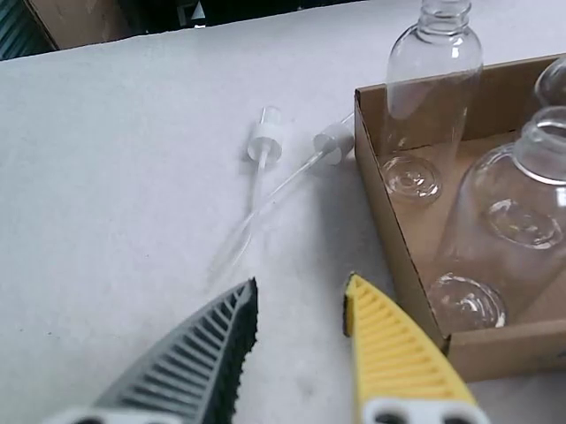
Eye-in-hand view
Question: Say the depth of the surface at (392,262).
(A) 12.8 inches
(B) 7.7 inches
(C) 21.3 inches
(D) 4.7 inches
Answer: (B) 7.7 inches

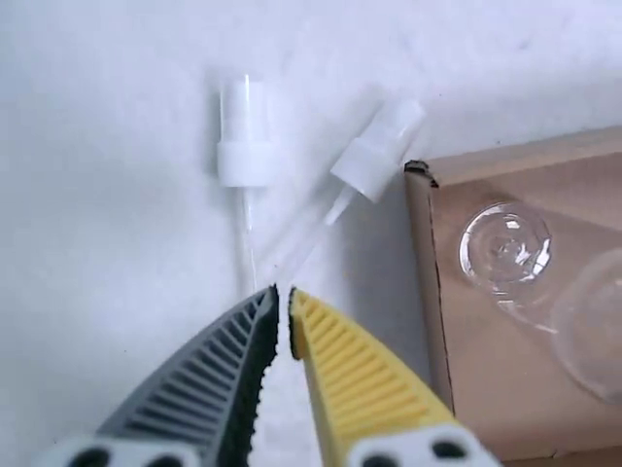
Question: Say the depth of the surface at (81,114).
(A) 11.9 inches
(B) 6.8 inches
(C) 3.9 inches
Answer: (B) 6.8 inches

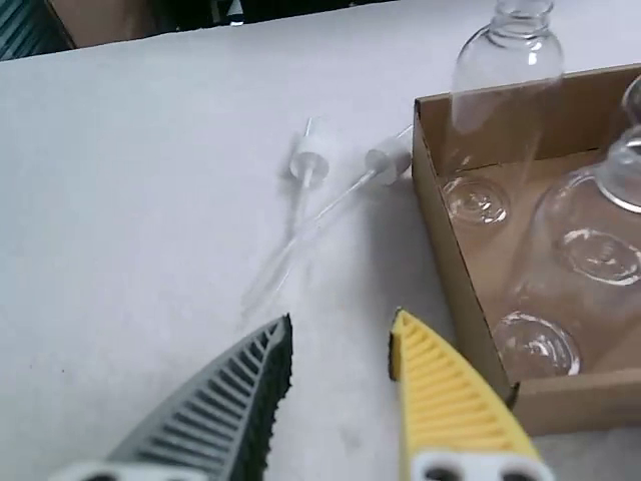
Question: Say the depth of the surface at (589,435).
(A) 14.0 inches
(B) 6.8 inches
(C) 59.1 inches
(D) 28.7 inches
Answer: (B) 6.8 inches

